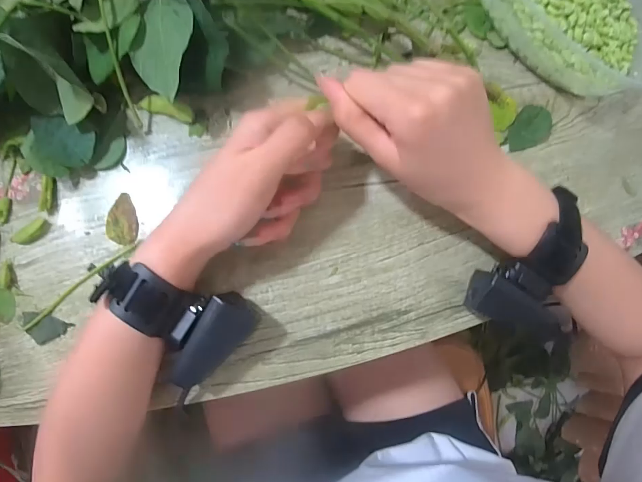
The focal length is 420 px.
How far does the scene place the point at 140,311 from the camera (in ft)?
0.747

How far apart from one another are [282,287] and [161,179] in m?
0.124

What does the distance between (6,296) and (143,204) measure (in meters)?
0.151

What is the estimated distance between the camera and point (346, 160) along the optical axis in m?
0.306

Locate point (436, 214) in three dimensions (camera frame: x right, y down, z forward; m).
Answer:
(0.087, -0.019, 0.306)

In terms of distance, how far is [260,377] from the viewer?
284 millimetres

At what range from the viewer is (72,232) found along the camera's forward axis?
29.2 cm

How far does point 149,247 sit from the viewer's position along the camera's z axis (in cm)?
23.6

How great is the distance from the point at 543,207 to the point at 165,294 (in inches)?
9.36

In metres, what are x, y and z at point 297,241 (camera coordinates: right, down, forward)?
(-0.017, 0.000, 0.299)

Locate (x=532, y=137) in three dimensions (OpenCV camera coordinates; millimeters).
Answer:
(184, -88, 321)

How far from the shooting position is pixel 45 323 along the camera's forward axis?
0.917 feet

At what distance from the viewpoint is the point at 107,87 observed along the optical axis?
29.8 centimetres

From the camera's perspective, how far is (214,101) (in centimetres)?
30.7

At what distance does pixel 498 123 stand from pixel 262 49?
20.1cm

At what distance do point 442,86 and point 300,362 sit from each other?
0.202 metres

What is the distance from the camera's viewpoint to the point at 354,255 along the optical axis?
0.984ft
